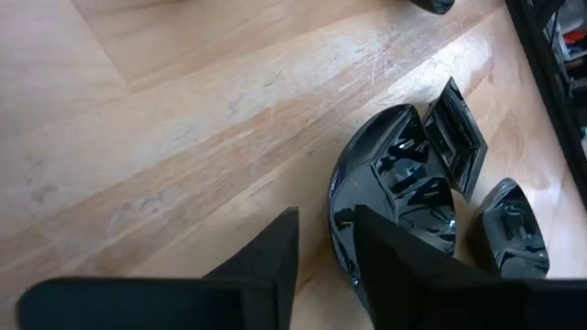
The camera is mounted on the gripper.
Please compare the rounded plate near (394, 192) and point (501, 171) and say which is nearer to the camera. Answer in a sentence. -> Weighing the rounded plate near (394, 192) against point (501, 171) for camera distance, the nearer is the rounded plate near (394, 192).
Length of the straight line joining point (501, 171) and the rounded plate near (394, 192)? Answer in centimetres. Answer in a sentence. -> Going straight from point (501, 171) to the rounded plate near (394, 192) covers 19.7 cm.
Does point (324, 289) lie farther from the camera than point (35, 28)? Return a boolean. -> True
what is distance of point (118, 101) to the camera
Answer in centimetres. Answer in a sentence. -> The distance between the camera and point (118, 101) comes out to 9.3 cm.
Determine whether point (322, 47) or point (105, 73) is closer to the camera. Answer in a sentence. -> Checking point (322, 47) against point (105, 73), the one with less depth is point (105, 73).
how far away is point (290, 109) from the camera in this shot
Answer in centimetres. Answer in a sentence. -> Relative to the camera, point (290, 109) sits at a depth of 13.3 cm.
